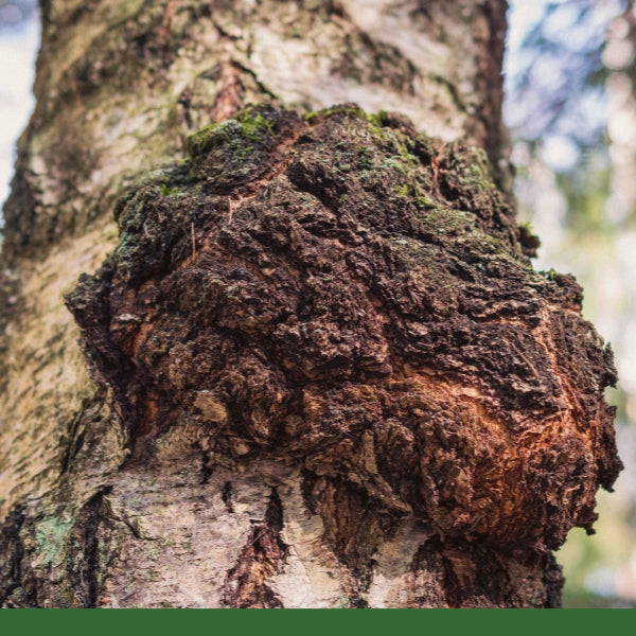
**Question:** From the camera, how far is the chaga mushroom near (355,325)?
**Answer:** Approximately 50.7 centimetres.

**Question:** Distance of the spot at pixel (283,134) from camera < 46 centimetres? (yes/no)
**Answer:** No.

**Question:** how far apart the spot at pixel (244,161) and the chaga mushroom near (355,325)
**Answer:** Approximately 12.2 centimetres.

